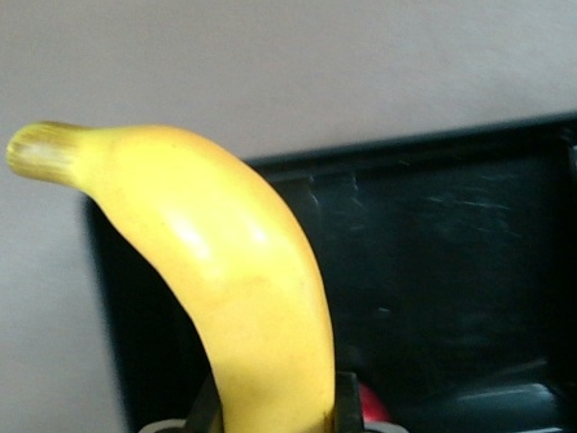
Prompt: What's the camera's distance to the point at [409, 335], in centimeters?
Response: approximately 36.2 cm

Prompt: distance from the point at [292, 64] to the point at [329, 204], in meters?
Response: approximately 0.102 m

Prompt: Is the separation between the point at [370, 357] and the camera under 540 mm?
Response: yes

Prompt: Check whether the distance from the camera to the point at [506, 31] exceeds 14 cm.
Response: yes

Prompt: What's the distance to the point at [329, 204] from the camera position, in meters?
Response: approximately 0.359 m

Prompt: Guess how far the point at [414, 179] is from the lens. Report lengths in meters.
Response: approximately 0.353 m

